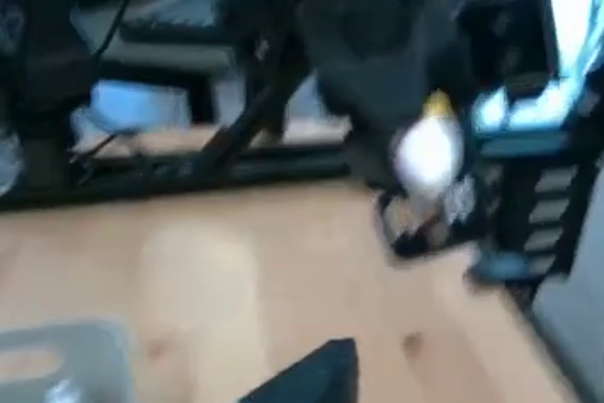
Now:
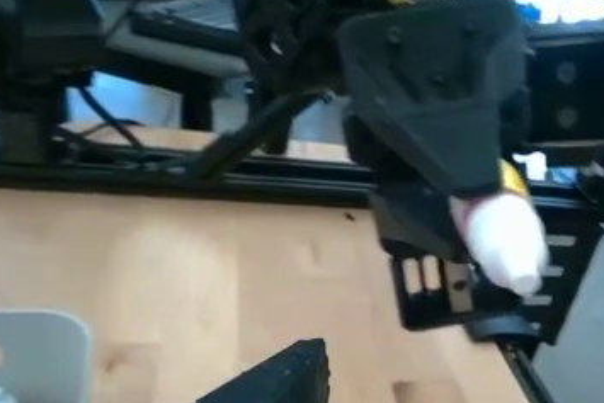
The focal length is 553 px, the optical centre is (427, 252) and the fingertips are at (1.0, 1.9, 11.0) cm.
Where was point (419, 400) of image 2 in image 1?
[428, 348]
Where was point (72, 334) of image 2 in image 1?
[112, 341]
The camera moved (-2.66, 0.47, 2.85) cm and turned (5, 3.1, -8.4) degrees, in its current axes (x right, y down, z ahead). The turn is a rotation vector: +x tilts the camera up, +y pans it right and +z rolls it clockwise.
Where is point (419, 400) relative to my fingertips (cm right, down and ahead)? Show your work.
Match in image 1: (428, 348)
Lens distortion: small
Corrected for the turn = (428, 348) rotated by (-5, -3.1, 8.4) degrees = (380, 396)
Parallax in x = 380 - 419 = -39 px
Pixels from centre = 380 - 427 = -47 px
Depth = (focal length * move right - pixels from centre * move ahead) / parallax = (553 * (-2.66) - (-47) * 2.85) / (-39) = (-1470.98 - (-133.95)) / (-39) = -1337.03 / (-39) = 34.3 cm
Right of the camera = (x - centre x) * depth / focal length = (419 - 427) * 34.3 / 553 = -0.5 cm
Down from the camera = (y - centre y) * depth / focal length = (400 - 252) * 34.3 / 553 = 9.2 cm
From the fingertips = (right, down, depth) - fingertips = (-0.5, 9.2, 34.3) - (1.0, 1.9, 11.0) = (-1.5, 7.3, 23.3) cm
Would closing now pinch that exact spot? no
